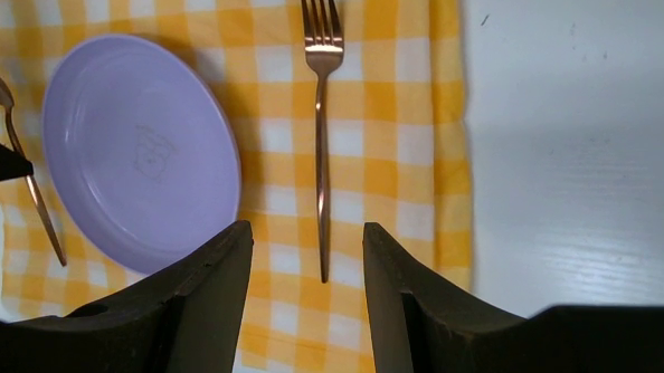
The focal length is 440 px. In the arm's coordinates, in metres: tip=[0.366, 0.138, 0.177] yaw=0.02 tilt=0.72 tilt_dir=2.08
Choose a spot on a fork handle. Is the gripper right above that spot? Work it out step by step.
Fork handle: pixel (321, 131)
Where the gripper would land: (403, 154)
Gap right in the image ≈ -0.058 m
Gap up in the image ≈ 0.010 m
Image right, in the arm's axes = (cos(yaw), sin(yaw)) = (cos(0.02), sin(0.02)) = (1.000, 0.020)
Image up, in the arm's axes = (-sin(yaw), cos(yaw)) = (-0.020, 1.000)
Move = gap right × image right + gap up × image up = -0.058 × (1.000, 0.020) + 0.010 × (-0.020, 1.000) = (-0.058, 0.009) m
Target = tip + move = (0.366, 0.138) + (-0.058, 0.009) = (0.308, 0.147) m
Length of the move = √((-0.058)² + 0.009²) = 0.059 m
Lined up (within 0.02 m)? 0.059 ≥ 0.02, so no
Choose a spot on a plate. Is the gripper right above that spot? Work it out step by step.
Plate: pixel (142, 155)
Where the gripper would land: (403, 154)
Gap right in the image ≈ -0.222 m
Gap up in the image ≈ -0.021 m
Image right, in the arm's axes = (cos(yaw), sin(yaw)) = (cos(0.02), sin(0.02)) = (1.000, 0.020)
Image up, in the arm's axes = (-sin(yaw), cos(yaw)) = (-0.020, 1.000)
Move = gap right × image right + gap up × image up = -0.222 × (1.000, 0.020) + (-0.021) × (-0.020, 1.000) = (-0.222, -0.025) m
Target = tip + move = (0.366, 0.138) + (-0.222, -0.025) = (0.144, 0.113) m
Length of the move = √((-0.222)² + (-0.025)²) = 0.223 m
Lined up (within 0.02 m)? 0.223 ≥ 0.02, so no
